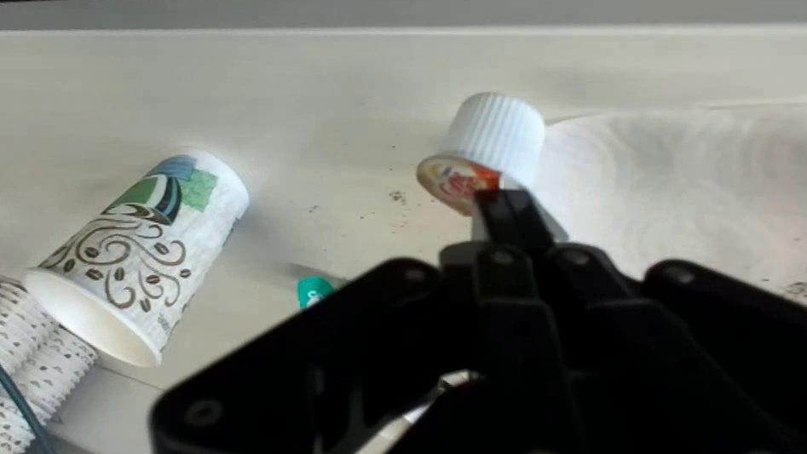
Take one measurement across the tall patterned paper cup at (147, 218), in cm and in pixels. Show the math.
True size: about 12.3 cm
Endpoints: (81, 337), (184, 155)
Size in the image = sqrt((184 - 81)^2 + (337 - 155)^2) = 209 px
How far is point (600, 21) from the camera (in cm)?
22.3
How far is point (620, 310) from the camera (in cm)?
10.1
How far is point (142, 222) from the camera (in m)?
0.347
